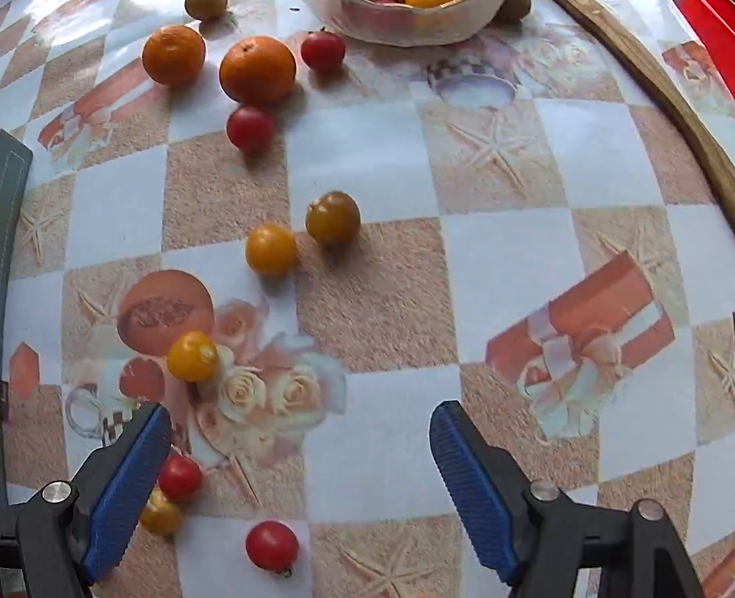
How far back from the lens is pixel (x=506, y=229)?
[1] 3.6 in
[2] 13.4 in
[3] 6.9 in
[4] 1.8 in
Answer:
3
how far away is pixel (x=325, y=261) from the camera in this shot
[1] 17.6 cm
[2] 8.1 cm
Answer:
1
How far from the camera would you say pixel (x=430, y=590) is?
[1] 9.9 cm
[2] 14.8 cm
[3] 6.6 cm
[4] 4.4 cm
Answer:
2
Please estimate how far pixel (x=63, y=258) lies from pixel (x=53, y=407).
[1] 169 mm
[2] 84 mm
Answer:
2
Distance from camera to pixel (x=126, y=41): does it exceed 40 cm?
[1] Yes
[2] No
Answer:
2
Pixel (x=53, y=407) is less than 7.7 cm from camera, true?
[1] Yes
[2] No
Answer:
2
